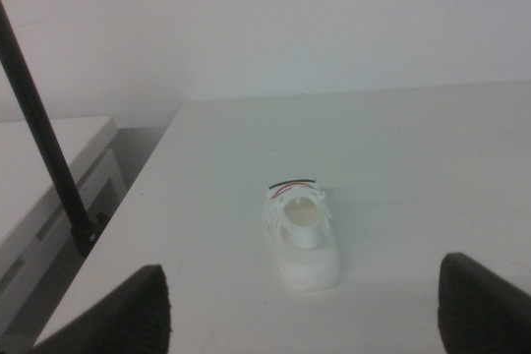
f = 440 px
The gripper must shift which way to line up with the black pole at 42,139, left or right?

Left

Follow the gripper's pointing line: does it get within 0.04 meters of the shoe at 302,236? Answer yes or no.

No

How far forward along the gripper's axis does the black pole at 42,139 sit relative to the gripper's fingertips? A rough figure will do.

32 centimeters

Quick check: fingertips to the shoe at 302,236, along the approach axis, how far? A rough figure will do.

19 centimeters

